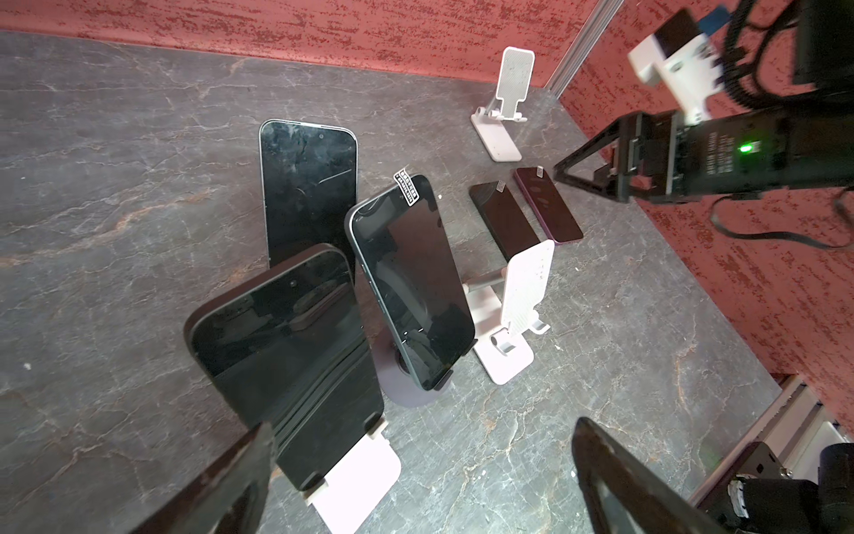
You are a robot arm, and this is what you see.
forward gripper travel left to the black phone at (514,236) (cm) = 35
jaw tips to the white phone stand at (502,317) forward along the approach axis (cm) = 17
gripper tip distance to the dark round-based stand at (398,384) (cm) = 21
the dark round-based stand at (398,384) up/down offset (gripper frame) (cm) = down 14
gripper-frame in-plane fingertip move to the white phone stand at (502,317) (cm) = right 8, down 8
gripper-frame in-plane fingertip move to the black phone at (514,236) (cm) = right 14, down 7
